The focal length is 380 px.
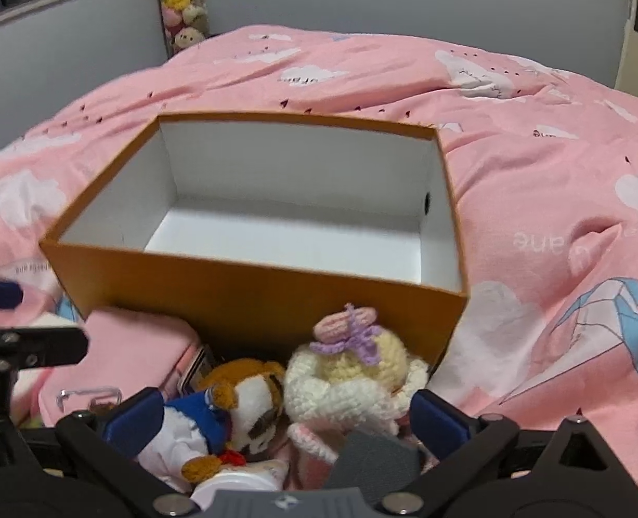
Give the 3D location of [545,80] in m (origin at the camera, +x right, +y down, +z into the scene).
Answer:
(0.655, -0.526, 0.897)

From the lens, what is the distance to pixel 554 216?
0.319 meters

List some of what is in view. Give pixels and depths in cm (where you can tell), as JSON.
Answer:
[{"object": "box", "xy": [243, 307], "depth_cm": 24.2}, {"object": "grey card", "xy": [374, 461], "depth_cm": 13.0}, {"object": "white cap", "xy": [239, 485]}, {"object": "purple bow", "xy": [367, 347], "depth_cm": 19.9}]

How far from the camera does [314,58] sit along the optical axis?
791 millimetres

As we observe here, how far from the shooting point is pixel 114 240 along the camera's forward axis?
332 millimetres

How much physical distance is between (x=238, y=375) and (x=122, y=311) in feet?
0.346

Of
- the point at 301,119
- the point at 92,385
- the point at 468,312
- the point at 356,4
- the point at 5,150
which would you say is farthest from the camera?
the point at 356,4

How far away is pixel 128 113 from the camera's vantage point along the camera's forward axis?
23.67 inches

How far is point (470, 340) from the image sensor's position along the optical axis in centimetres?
30.1

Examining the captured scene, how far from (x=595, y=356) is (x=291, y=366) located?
20.4 centimetres

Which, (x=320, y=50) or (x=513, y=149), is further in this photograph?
(x=320, y=50)

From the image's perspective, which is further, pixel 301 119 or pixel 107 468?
pixel 301 119

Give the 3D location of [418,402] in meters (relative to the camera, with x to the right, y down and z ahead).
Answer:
(0.035, 0.049, 0.126)

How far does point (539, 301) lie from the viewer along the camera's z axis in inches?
11.49

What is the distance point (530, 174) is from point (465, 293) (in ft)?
0.868

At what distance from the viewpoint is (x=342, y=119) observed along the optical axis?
1.181 ft

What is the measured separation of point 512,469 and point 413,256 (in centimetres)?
32.0

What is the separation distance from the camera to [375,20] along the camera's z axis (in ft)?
5.870
